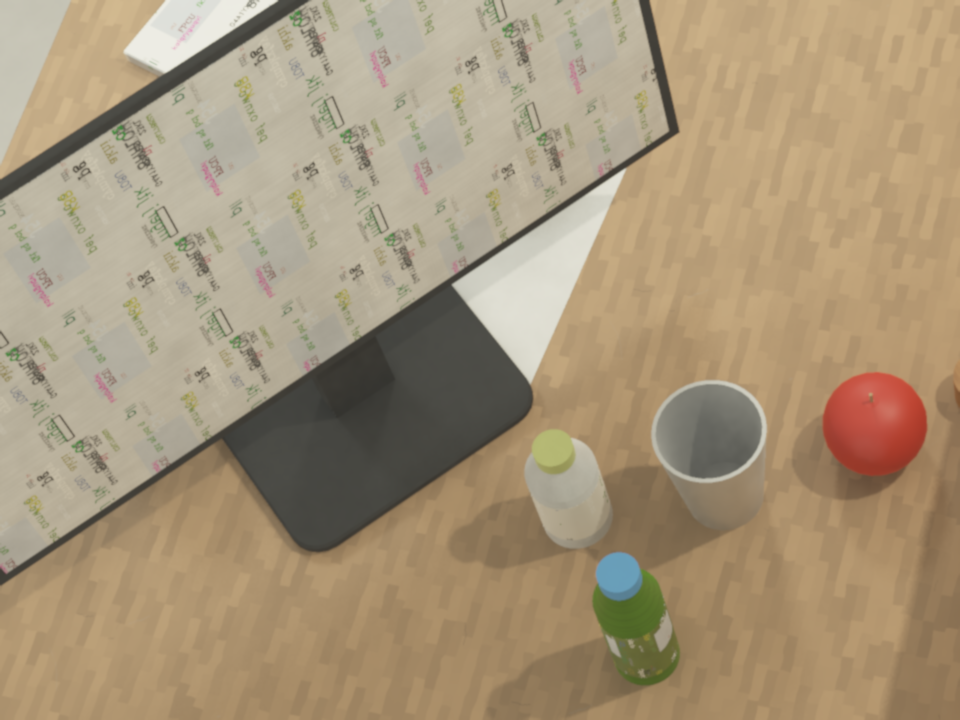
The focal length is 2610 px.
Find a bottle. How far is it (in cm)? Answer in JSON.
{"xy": [568, 490], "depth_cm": 188.5}
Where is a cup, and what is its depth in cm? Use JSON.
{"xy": [714, 447], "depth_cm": 194.8}
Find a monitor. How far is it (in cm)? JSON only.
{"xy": [300, 254], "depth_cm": 184.4}
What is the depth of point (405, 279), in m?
1.940
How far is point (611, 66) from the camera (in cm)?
189.4
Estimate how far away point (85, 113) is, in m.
2.252
